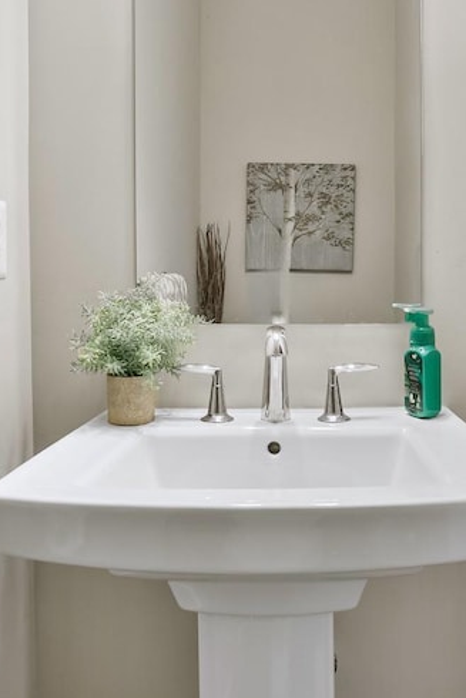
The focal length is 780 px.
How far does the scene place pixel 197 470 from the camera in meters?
1.24

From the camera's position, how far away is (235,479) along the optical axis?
1232mm

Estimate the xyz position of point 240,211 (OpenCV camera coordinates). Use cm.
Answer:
(1, -25, 138)

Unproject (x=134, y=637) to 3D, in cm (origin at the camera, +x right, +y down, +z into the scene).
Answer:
(-17, 51, 146)

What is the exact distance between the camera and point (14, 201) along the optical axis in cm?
133

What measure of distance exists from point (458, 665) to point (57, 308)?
3.13ft

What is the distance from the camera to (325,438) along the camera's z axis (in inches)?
48.7

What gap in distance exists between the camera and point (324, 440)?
124 centimetres

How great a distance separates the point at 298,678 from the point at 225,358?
1.81 feet

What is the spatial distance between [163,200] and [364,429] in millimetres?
533

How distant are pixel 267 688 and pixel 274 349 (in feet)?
1.62

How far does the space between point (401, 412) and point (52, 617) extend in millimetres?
728

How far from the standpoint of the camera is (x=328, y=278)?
54.5 inches

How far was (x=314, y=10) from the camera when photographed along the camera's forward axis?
1.34 meters

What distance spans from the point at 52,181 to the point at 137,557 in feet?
2.55

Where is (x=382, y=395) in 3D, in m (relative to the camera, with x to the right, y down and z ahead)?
(0.27, 0.08, 1.39)

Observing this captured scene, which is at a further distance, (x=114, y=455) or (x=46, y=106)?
(x=46, y=106)

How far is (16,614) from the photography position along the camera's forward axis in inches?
54.6

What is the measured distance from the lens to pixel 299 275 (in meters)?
1.38
